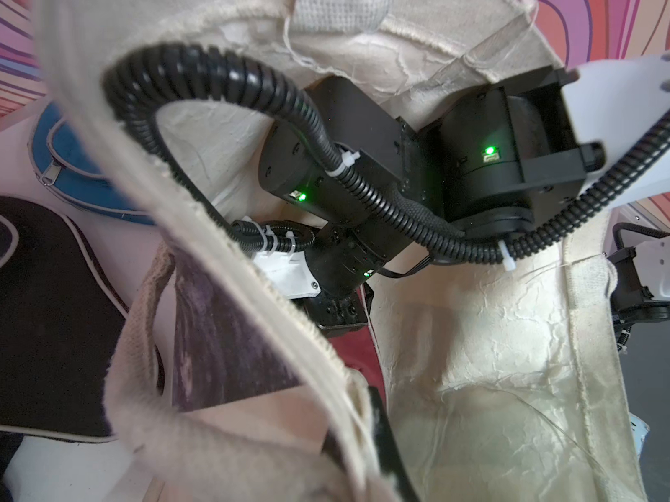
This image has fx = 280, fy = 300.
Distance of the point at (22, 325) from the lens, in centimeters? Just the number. 27.9
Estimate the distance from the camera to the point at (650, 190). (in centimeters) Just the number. 13.3
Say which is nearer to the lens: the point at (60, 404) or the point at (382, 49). point at (382, 49)
